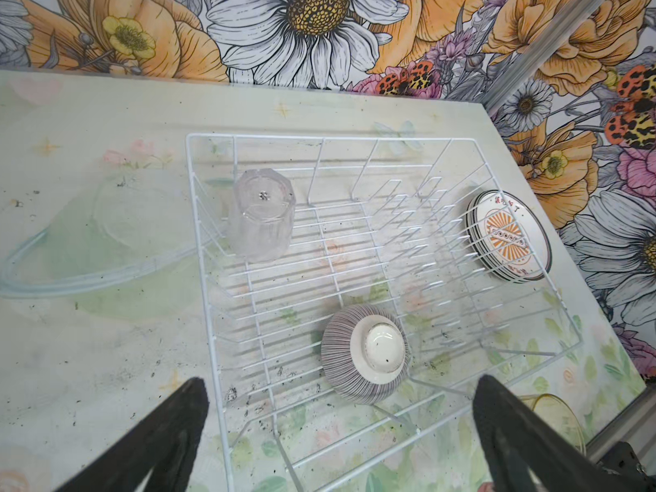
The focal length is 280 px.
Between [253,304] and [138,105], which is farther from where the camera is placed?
[138,105]

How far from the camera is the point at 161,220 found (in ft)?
1.220

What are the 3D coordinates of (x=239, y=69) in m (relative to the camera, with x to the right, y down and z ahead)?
(-0.159, -0.300, 0.501)

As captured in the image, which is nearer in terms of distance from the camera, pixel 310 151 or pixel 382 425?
pixel 382 425

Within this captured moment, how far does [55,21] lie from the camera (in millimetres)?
379

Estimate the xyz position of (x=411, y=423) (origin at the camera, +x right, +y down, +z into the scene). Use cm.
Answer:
(11.0, 21.8, 36.5)

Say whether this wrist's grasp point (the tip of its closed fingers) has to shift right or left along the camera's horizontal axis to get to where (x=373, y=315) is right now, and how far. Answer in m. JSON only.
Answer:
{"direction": "right", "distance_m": 0.050}

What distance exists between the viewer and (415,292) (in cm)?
44.4

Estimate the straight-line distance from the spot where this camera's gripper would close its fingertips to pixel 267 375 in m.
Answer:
0.269

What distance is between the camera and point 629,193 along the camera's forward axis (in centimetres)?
54.3

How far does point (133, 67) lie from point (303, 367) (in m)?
0.509

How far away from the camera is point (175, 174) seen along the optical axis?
15.81 inches

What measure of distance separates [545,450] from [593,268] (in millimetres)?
800

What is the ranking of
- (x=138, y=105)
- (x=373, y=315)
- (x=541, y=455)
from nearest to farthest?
(x=541, y=455), (x=373, y=315), (x=138, y=105)

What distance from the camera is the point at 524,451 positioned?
72 mm

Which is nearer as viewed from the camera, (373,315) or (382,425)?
(373,315)

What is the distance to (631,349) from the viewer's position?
58.3 cm

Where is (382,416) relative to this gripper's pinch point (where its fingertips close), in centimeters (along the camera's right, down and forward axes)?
(6.7, 15.8, 26.5)

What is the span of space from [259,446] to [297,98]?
519 mm

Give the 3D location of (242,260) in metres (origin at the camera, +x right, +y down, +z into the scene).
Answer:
(-0.116, 0.017, 0.384)

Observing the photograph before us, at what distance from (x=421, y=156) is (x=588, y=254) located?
466 mm

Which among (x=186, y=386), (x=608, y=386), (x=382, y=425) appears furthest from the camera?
(x=608, y=386)

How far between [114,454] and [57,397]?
12.28 inches

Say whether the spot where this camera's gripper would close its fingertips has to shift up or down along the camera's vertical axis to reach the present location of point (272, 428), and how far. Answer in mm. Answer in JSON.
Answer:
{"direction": "down", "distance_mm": 144}

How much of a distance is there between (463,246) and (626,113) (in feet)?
1.427

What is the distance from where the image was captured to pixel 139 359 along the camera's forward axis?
311 millimetres

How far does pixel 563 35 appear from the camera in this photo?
0.594 metres
